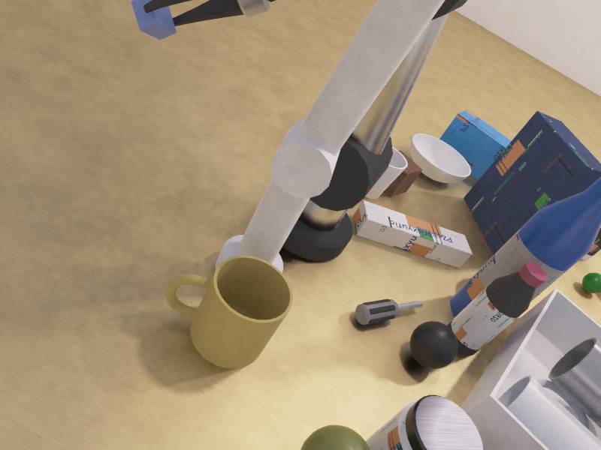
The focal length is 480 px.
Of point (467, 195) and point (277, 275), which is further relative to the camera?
point (467, 195)

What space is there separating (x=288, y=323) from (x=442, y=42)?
5.740 ft

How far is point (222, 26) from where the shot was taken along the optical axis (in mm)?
1094

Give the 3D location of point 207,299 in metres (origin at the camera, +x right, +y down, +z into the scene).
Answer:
(-0.087, 0.070, 0.446)

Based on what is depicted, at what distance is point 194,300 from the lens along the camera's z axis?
0.515 metres

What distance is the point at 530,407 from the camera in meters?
0.519

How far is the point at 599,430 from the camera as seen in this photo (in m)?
0.634

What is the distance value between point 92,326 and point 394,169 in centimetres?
51.1

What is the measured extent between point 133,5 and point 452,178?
0.639m

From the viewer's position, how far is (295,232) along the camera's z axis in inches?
24.23

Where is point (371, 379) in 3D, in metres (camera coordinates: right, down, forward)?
(0.080, 0.176, 0.539)

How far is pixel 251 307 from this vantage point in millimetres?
523

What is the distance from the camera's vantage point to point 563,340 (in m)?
0.720

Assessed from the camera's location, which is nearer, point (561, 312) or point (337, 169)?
point (337, 169)

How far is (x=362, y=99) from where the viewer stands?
399mm

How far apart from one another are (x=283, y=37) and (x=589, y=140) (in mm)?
1283

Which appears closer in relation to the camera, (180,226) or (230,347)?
(230,347)
